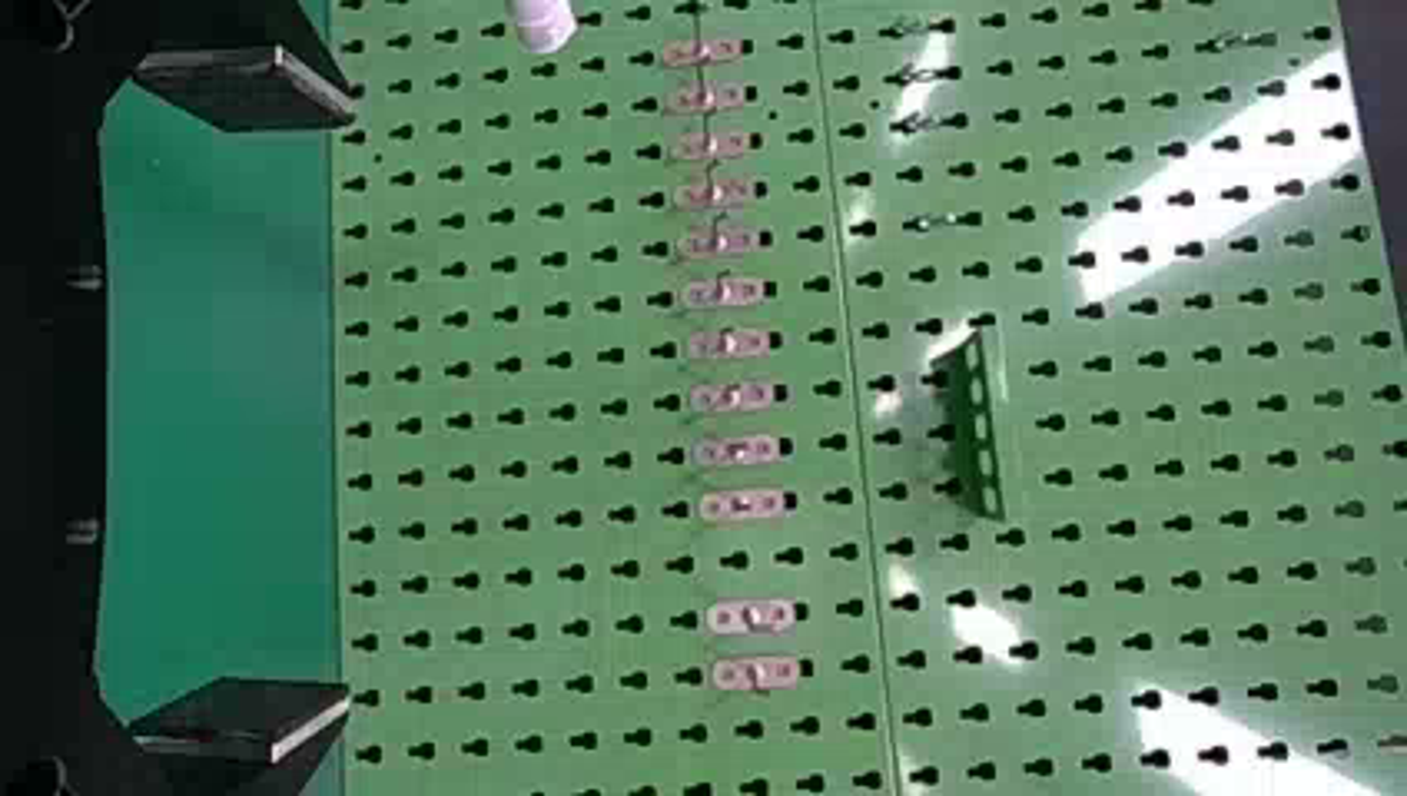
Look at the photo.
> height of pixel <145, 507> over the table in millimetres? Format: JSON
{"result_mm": 213}
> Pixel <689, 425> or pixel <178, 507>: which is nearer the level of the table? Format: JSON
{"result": "pixel <689, 425>"}
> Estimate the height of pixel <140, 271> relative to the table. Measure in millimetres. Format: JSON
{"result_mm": 222}
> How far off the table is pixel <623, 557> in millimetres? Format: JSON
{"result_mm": 0}
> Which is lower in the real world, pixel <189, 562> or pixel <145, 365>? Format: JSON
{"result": "pixel <189, 562>"}
